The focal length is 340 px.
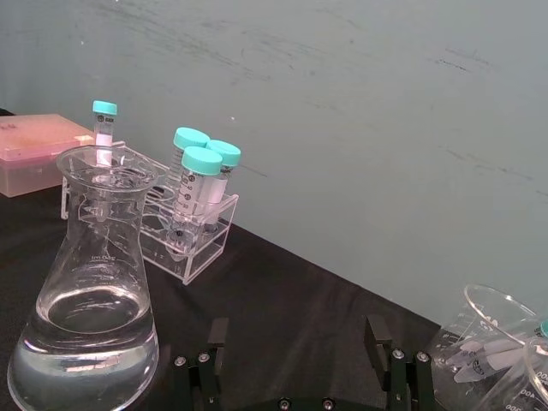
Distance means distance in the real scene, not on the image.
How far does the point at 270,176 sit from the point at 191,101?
0.767ft

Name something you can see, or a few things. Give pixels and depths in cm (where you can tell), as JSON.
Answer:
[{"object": "upright beaker", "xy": [86, 292]}, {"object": "counter", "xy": [282, 292], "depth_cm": 36.2}]

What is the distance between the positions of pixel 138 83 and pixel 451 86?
2.075 feet

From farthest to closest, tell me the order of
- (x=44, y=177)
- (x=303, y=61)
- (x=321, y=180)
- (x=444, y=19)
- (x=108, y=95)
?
(x=108, y=95) → (x=321, y=180) → (x=303, y=61) → (x=444, y=19) → (x=44, y=177)

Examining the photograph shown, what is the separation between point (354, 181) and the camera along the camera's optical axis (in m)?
0.66

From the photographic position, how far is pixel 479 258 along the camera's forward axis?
631 millimetres

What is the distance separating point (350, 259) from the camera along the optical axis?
71.6 centimetres

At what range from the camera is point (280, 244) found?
0.76m

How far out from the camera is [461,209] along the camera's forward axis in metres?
0.61

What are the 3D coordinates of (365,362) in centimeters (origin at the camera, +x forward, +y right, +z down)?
(31.8, 8.7, 14.8)

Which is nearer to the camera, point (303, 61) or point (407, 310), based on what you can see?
point (407, 310)

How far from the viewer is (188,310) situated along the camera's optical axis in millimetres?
302

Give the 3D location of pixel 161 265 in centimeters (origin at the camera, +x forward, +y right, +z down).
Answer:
(33.4, -11.1, 5.9)

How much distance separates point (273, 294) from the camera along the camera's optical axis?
35.5cm

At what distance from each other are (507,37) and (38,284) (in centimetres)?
68.1

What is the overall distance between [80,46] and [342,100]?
2.026 ft

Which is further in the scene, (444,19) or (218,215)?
(444,19)

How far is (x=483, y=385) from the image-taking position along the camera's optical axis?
0.28 m
